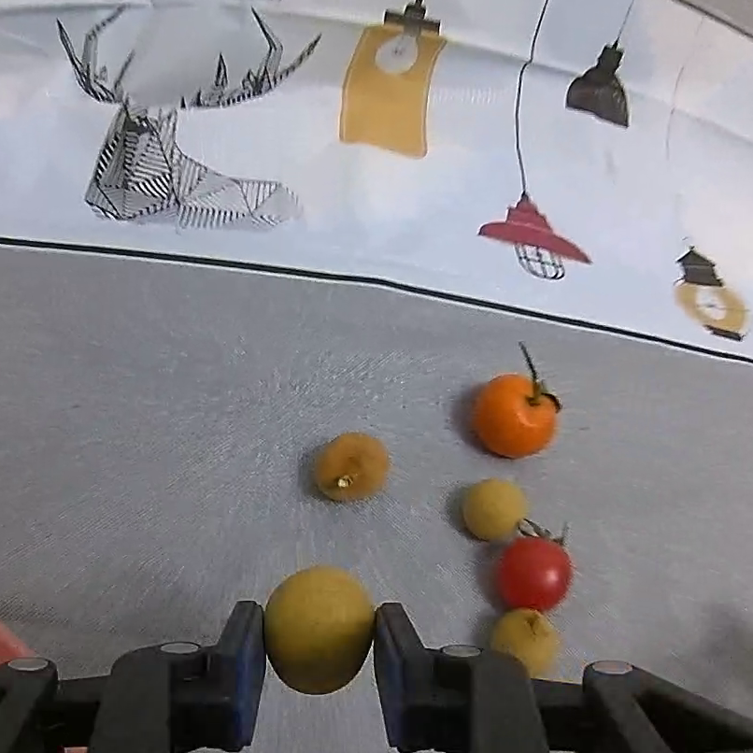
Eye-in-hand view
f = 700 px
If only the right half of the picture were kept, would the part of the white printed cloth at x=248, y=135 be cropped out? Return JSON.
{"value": "yes"}

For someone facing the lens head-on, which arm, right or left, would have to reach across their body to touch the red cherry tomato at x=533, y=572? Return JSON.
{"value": "right"}

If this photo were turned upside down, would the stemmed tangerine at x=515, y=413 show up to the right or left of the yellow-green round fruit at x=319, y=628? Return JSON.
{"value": "left"}

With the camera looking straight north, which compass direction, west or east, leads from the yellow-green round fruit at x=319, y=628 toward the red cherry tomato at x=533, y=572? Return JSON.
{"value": "east"}

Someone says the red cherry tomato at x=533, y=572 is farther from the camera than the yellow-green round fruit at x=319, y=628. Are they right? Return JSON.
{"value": "yes"}

